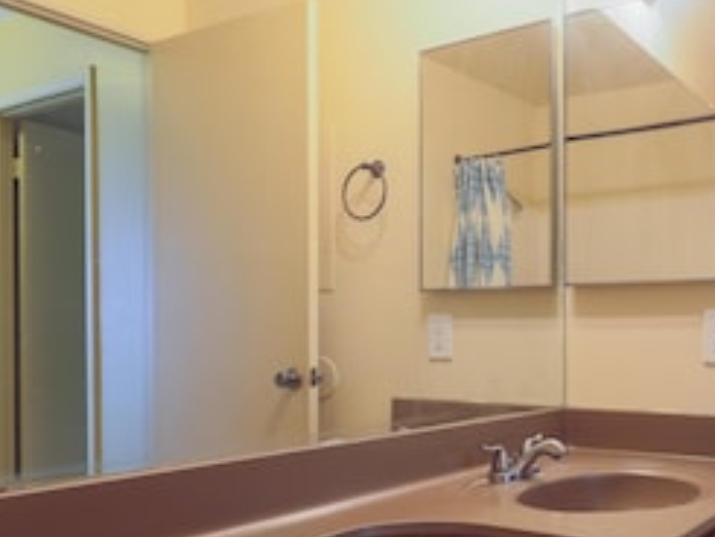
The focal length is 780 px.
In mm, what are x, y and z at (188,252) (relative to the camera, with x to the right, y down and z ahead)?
(-290, -18, 1522)

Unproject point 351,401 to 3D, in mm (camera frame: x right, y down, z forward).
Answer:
(-2, 292, 1693)

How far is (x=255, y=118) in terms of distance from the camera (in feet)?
5.38

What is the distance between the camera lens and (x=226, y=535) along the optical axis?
1.14 meters

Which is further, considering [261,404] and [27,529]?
[261,404]

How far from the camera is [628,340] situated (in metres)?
1.84

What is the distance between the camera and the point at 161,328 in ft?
4.73

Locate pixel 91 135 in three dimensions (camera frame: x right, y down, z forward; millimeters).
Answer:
(-416, -205, 1434)

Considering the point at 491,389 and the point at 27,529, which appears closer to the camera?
the point at 27,529

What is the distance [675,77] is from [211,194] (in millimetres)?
1087

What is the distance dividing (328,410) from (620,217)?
0.87 meters

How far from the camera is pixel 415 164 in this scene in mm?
1941

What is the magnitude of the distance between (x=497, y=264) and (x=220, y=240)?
2.43 ft

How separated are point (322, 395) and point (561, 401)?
0.66 metres

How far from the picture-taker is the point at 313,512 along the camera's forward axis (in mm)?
1269

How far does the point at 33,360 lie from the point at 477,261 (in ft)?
3.60

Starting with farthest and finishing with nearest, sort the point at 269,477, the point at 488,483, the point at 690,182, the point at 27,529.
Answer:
the point at 690,182 → the point at 488,483 → the point at 269,477 → the point at 27,529

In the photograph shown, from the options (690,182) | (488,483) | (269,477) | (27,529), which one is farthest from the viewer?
(690,182)

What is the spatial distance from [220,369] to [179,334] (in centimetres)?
10

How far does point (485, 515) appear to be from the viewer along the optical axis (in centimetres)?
119

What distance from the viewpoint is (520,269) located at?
1995 millimetres

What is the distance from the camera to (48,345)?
1248mm

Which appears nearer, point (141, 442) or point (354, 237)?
point (141, 442)
